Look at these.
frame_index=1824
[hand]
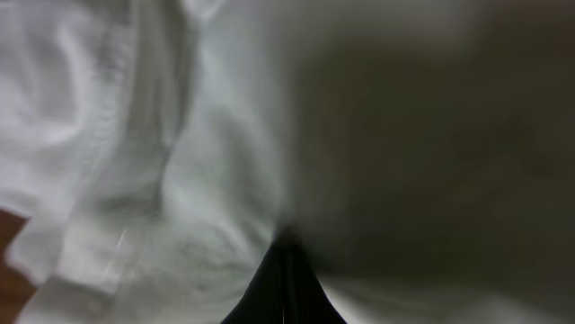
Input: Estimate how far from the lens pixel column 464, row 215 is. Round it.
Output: The camera depth at pixel column 464, row 215 is 0.09 m.
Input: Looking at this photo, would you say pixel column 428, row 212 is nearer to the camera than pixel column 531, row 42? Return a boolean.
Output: false
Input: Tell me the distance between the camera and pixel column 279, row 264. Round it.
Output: Pixel column 279, row 264 is at a depth of 0.08 m.
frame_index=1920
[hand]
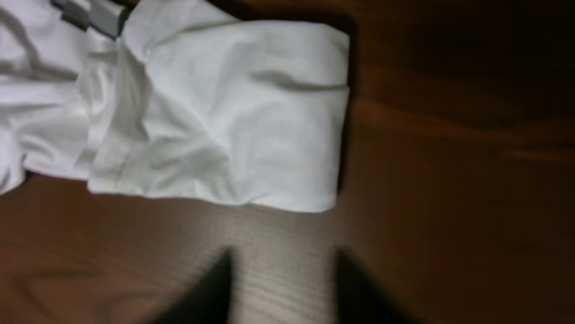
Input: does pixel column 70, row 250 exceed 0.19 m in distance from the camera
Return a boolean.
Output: true
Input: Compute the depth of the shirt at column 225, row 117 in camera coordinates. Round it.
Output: The shirt at column 225, row 117 appears at a camera distance of 0.22 m.
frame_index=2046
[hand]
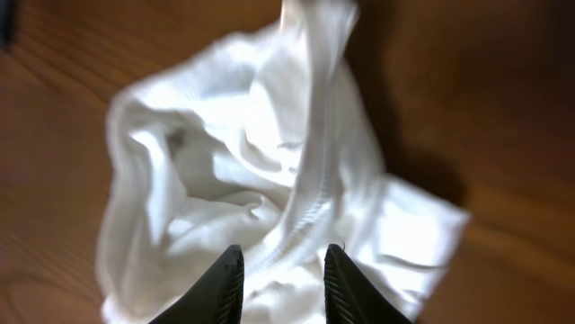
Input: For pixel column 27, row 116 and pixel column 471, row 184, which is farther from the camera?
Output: Measured from the camera, the farther of pixel column 27, row 116 and pixel column 471, row 184 is pixel column 27, row 116.
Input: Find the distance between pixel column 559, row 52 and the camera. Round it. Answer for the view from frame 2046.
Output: The range from the camera to pixel column 559, row 52 is 0.17 m.
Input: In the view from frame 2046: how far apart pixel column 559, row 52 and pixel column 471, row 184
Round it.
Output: The distance of pixel column 559, row 52 from pixel column 471, row 184 is about 0.09 m.
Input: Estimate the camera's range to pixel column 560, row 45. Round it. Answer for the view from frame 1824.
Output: Seen from the camera, pixel column 560, row 45 lies at a depth of 0.07 m.
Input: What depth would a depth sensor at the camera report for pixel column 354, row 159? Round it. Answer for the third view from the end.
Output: The camera sees pixel column 354, row 159 at a depth of 0.09 m.
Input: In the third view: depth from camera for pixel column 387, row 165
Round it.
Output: The distance from the camera to pixel column 387, row 165 is 0.20 m.
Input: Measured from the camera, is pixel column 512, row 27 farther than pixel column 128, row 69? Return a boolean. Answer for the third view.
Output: false
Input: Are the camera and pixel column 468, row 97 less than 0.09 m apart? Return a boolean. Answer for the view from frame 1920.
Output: false
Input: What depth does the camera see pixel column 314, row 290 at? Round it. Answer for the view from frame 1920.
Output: The estimated depth of pixel column 314, row 290 from the camera is 0.24 m.
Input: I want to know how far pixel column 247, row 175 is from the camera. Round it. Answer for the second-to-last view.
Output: From where the picture was taken, pixel column 247, row 175 is about 0.22 m away.
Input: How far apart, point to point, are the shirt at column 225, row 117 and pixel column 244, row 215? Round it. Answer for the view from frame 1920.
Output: The shirt at column 225, row 117 and pixel column 244, row 215 sit about 0.08 m from each other.
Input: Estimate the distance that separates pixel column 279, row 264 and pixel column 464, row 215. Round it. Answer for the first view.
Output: From pixel column 279, row 264 to pixel column 464, row 215 it is 0.06 m.
